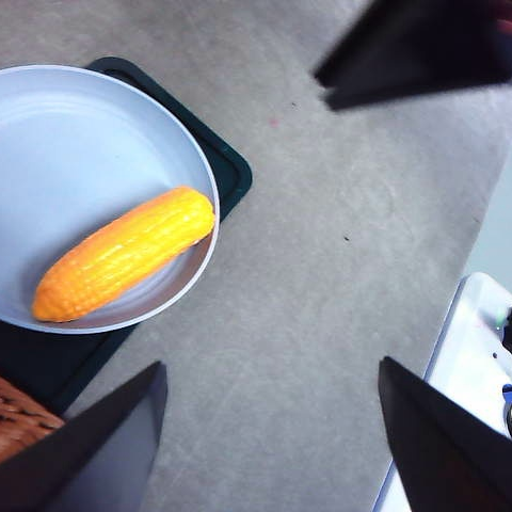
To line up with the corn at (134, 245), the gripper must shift left.
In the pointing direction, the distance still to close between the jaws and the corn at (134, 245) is 20.3 cm.
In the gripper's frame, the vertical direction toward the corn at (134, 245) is down.
